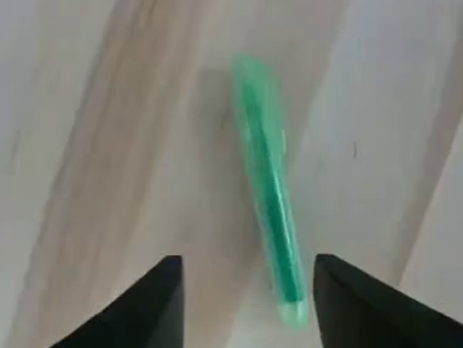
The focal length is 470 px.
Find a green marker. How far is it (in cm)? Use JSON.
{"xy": [255, 89], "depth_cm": 15.5}
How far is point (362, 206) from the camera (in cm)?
15.1
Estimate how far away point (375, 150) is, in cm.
15.1
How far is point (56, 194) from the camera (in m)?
0.165
